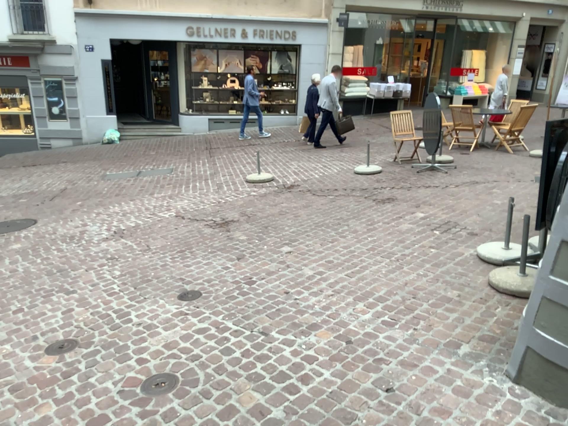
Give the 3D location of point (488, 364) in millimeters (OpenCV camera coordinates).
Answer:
(1122, 809, 2527)

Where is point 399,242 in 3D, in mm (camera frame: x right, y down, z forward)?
(1150, 274, 4504)

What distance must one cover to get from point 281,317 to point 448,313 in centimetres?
110

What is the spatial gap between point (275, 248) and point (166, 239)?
1.25 metres

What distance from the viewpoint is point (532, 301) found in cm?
225

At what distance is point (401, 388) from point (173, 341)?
142 cm

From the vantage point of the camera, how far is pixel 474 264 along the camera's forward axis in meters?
3.88

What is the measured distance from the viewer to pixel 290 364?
8.67 feet

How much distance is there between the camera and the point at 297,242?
4.65 m

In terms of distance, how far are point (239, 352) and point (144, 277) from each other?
156cm

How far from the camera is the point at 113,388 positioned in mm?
2537

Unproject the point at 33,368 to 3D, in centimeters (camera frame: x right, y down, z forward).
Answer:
(-145, 92, 278)

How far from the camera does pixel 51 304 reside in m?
3.64

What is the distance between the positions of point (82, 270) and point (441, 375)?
3.25 metres

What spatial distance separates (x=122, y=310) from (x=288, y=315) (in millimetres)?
1234

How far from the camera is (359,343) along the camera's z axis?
9.18 ft

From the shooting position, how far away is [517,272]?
344 centimetres

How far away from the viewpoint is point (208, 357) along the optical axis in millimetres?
2766
